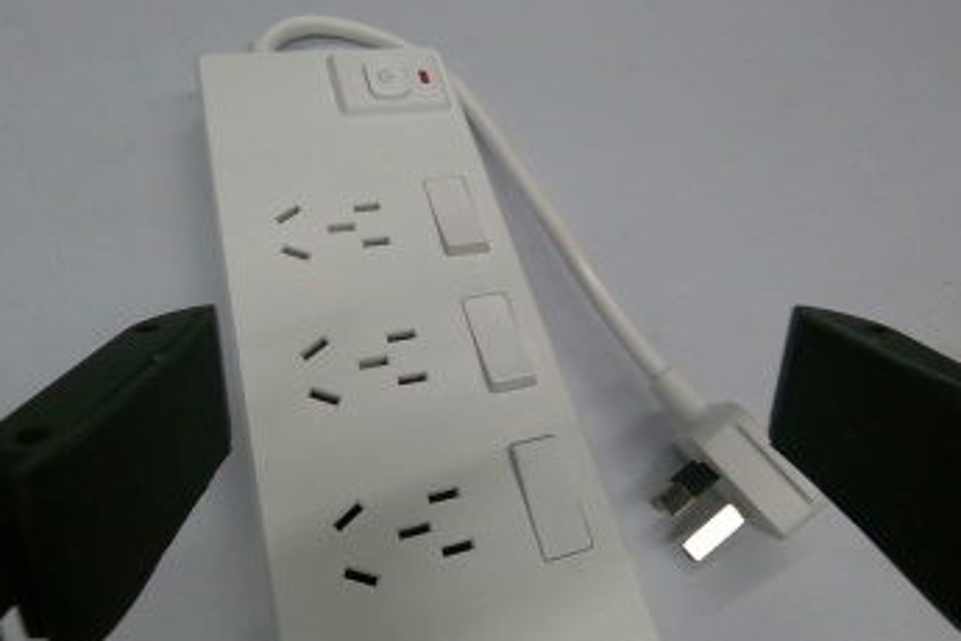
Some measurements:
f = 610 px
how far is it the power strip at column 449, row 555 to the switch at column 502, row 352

5.5 cm

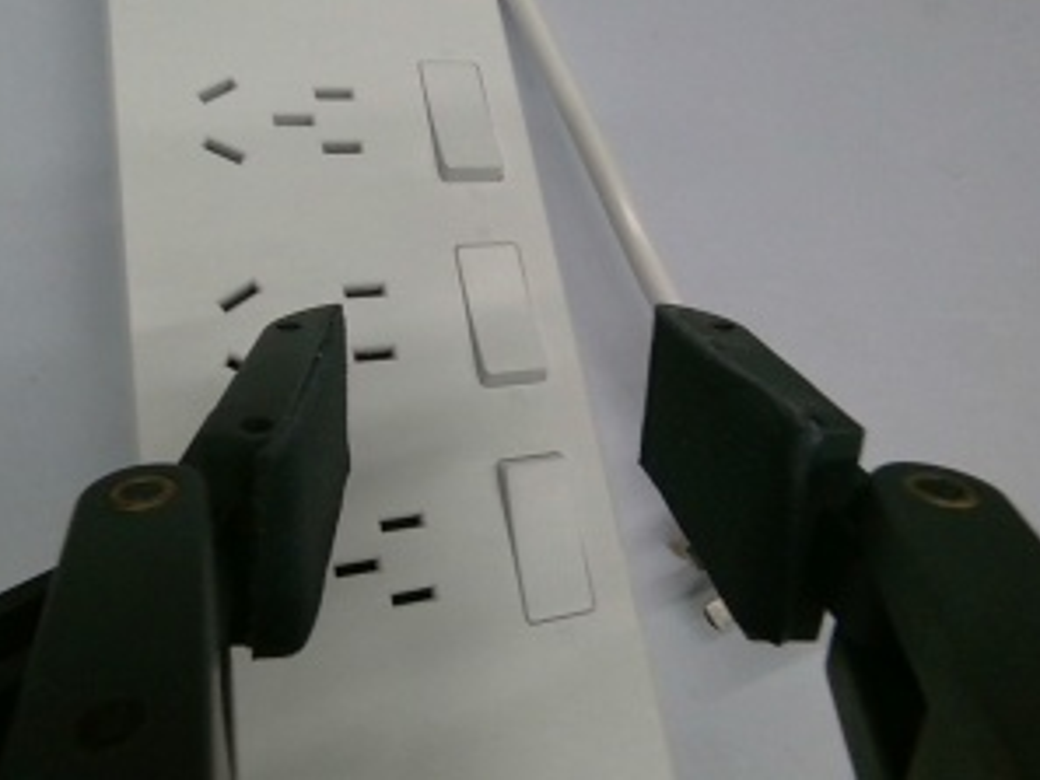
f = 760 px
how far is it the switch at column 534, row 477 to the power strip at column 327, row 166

7.3 cm

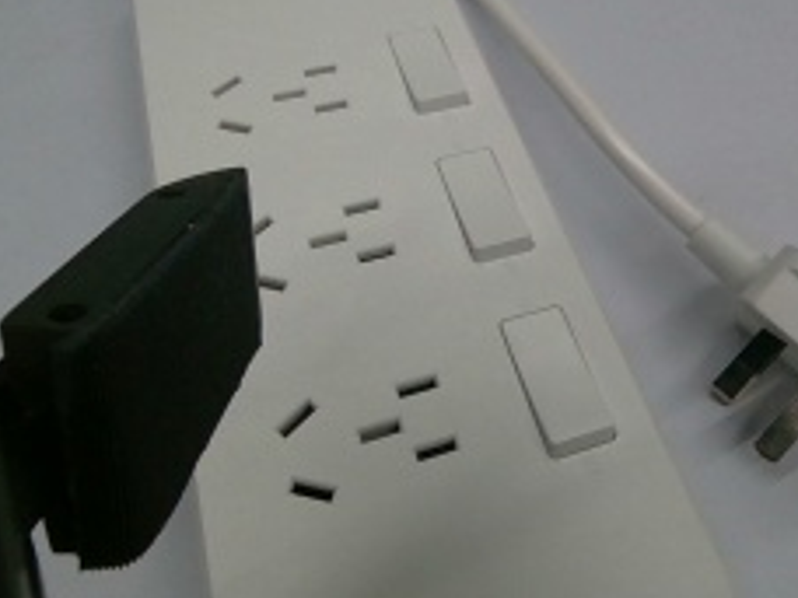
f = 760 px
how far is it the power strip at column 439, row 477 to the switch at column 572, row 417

2.7 cm

